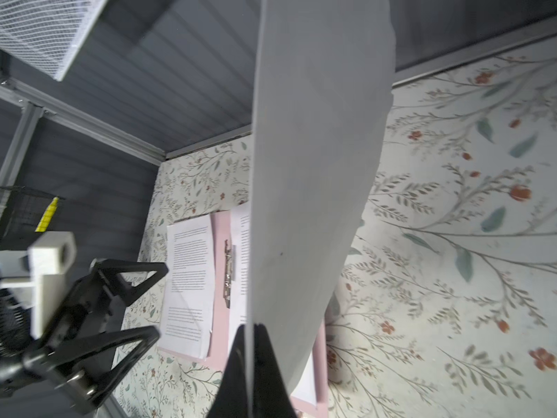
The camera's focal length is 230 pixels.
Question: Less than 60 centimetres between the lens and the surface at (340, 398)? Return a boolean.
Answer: True

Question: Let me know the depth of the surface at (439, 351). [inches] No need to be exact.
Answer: 11 inches.

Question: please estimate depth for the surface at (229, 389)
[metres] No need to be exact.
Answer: 0.06 metres.

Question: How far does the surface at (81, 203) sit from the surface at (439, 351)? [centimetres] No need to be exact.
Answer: 90 centimetres.

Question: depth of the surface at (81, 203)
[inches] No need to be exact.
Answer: 26 inches.

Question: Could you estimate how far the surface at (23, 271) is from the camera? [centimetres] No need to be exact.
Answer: 18 centimetres.

